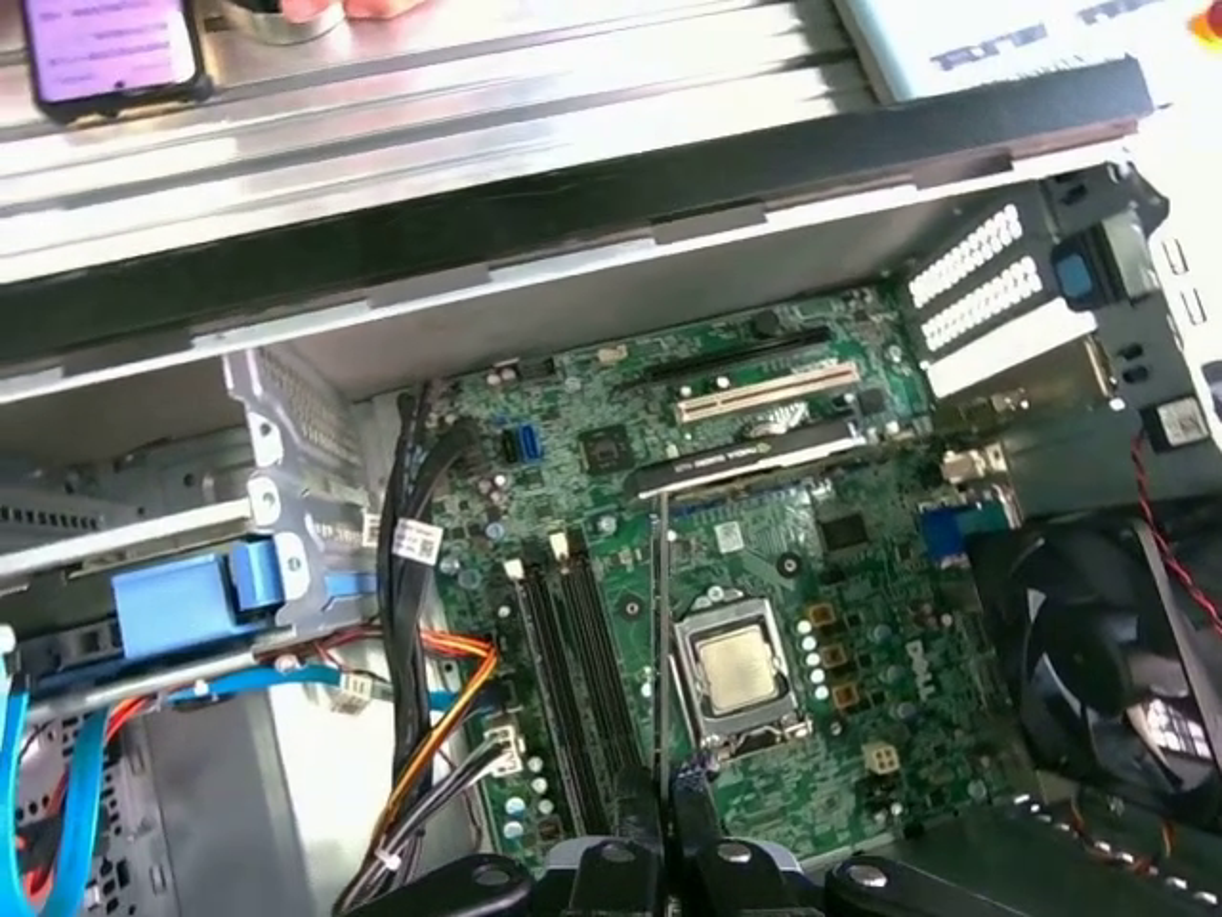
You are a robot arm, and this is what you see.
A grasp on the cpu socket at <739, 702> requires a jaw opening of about 47 mm.
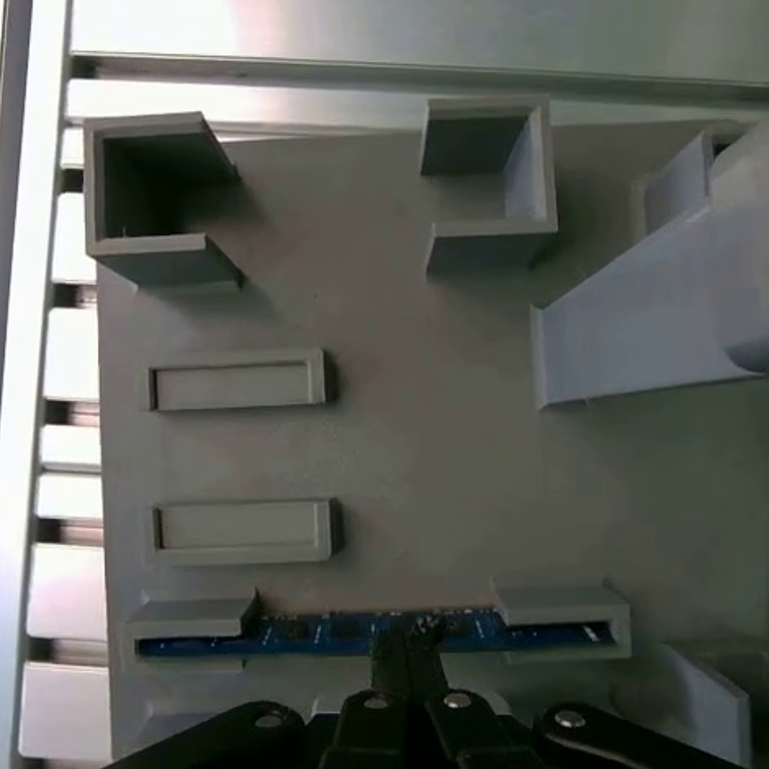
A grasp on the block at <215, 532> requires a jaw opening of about 18 mm.
